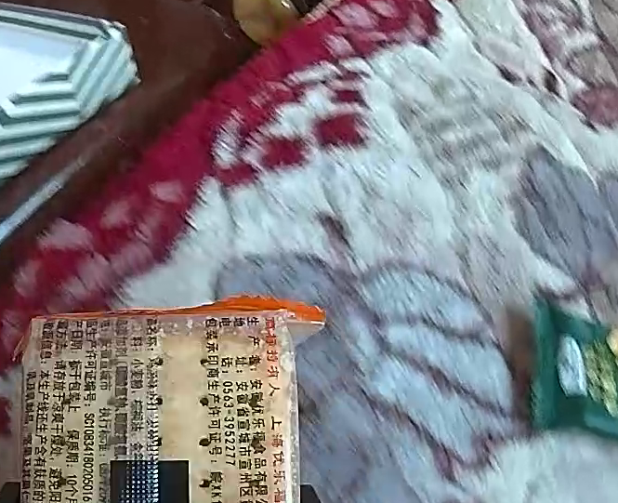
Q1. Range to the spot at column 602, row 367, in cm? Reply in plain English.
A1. The camera is separated from the spot at column 602, row 367 by 20.3cm.

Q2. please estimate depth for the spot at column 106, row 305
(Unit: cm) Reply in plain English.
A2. The range from the camera to the spot at column 106, row 305 is 21.0cm.

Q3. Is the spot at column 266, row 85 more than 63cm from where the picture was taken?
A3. no

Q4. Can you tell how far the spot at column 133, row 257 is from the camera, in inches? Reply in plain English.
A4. Measured from the camera, the spot at column 133, row 257 is 9.2in away.

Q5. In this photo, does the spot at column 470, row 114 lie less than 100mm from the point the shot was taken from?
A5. no

